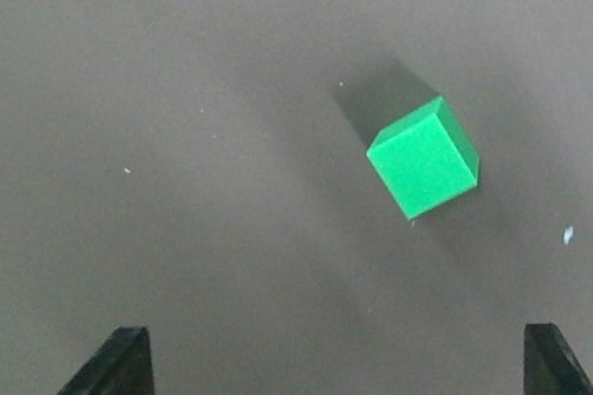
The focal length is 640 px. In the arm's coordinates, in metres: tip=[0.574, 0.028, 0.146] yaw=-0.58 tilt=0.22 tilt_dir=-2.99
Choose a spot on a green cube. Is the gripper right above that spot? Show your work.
Green cube: pixel (425, 156)
Going straight down, the gripper lands at: (400, 208)
Gap right in the picture ≈ 0.011 m
Gap up in the picture ≈ 0.024 m
Picture right, in the arm's axes = (cos(yaw), sin(yaw)) = (cos(-0.58), sin(-0.58)) = (0.836, -0.548)
Picture up, in the arm's axes = (-sin(yaw), cos(yaw)) = (0.548, 0.836)
Move = gap right · picture right + gap up · picture up = 0.011 · (0.836, -0.548) + 0.024 · (0.548, 0.836) = (0.022, 0.014) m
New position = tip + move = (0.574, 0.028) + (0.022, 0.014) = (0.596, 0.042) m
Length of the move = √(0.022² + 0.014²) = 0.026 m
Lined up (within 0.02 m)? 0.026 ≥ 0.02, so no
